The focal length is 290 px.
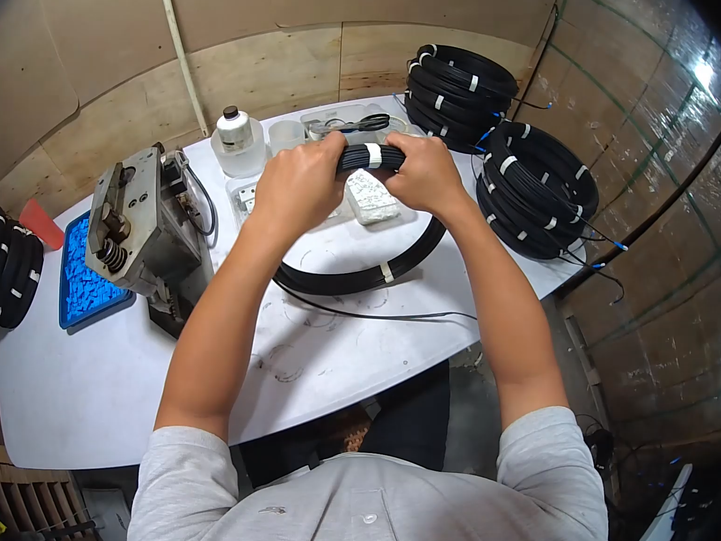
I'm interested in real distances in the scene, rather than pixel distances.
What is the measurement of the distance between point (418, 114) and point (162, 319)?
775 millimetres

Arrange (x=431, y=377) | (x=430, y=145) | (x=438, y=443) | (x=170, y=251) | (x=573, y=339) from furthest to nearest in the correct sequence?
(x=573, y=339)
(x=431, y=377)
(x=438, y=443)
(x=170, y=251)
(x=430, y=145)

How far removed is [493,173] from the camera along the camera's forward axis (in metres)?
0.530

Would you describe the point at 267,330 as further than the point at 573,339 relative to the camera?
No

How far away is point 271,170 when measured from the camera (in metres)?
0.284

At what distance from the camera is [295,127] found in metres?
0.615

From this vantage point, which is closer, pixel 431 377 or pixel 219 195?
pixel 219 195

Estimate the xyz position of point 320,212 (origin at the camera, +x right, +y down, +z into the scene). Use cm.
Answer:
(-4.0, -5.8, 28.4)

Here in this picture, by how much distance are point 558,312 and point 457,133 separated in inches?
47.00

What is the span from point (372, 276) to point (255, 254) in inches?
11.36

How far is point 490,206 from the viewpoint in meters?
0.585

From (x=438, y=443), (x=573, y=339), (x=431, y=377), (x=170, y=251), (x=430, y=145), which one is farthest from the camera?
(x=573, y=339)

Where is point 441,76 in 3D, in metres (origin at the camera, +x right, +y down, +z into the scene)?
(0.192, -0.443, 0.534)

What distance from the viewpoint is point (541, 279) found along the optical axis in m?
0.552

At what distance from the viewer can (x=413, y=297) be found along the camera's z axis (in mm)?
523

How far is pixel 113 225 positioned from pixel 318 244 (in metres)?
0.376

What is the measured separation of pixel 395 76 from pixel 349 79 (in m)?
0.181

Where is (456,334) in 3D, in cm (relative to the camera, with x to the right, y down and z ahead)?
(17.2, 11.3, 48.7)

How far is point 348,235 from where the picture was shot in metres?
0.572

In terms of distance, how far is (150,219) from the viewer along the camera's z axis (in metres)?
0.291

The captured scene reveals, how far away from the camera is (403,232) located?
1.922 feet

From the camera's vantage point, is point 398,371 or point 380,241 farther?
point 380,241

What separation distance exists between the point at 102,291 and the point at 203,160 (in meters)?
0.404
